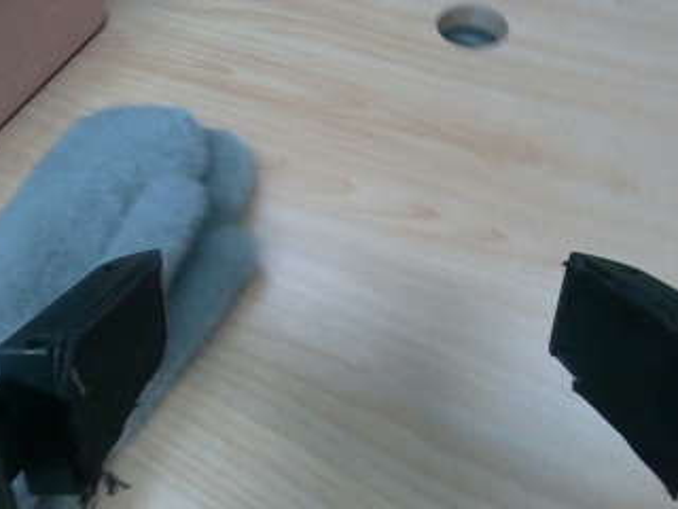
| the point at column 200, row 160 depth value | 22.6 cm |
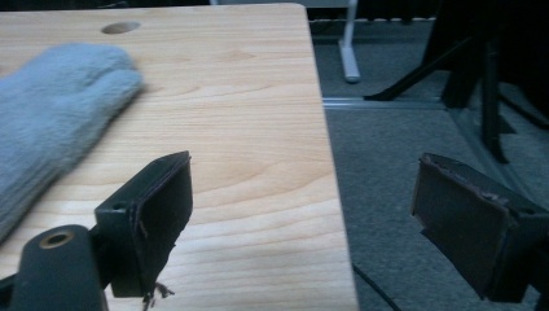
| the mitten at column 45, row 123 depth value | 17.8 cm |
